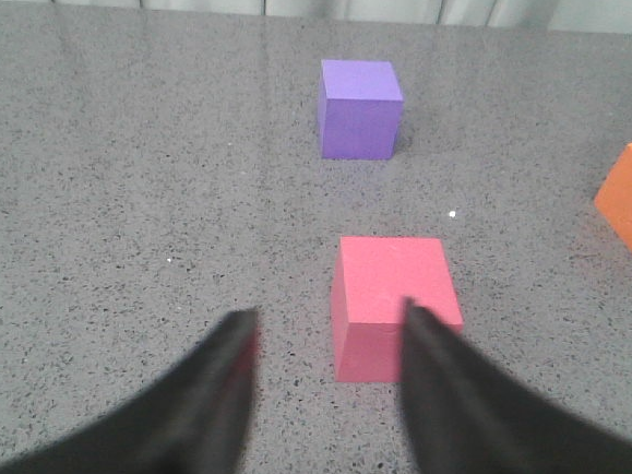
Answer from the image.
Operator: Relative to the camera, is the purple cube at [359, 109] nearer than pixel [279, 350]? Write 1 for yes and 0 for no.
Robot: 0
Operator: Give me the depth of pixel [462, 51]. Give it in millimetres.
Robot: ~605mm.
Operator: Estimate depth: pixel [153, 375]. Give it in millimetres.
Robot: ~312mm.
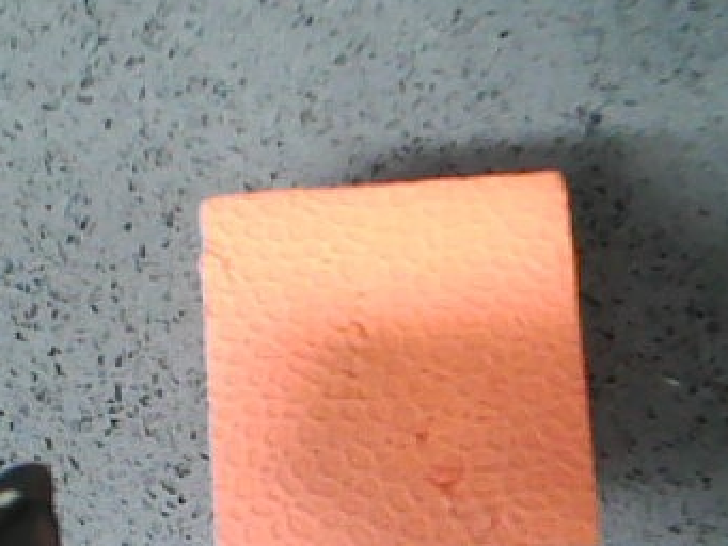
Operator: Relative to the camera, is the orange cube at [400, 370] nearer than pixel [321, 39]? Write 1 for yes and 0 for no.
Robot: 1
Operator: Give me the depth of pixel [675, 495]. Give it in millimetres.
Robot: ~221mm.
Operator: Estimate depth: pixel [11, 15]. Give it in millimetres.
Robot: ~247mm.
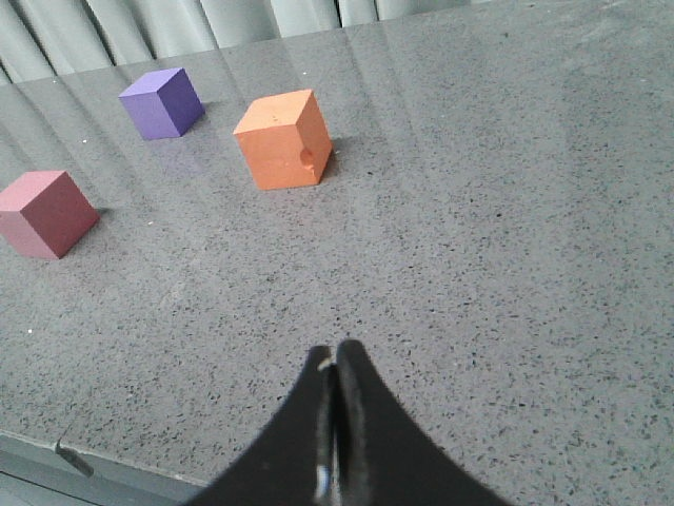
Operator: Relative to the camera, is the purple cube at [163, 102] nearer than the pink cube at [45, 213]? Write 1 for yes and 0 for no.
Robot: 0
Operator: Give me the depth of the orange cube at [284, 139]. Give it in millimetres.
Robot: ~432mm.
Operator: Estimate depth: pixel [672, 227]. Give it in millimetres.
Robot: ~310mm.
